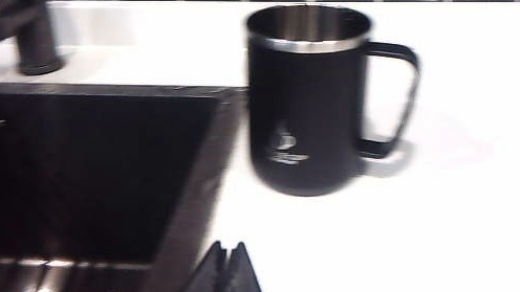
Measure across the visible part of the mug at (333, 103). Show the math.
True size ≈ 12.3 cm
Opposite edges: (331, 7), (336, 188)
Apparent size = √((336 − 331)² + (188 − 7)²) = 181 px
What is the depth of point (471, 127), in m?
0.395
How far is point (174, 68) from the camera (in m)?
0.518
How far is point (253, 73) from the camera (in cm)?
30.0
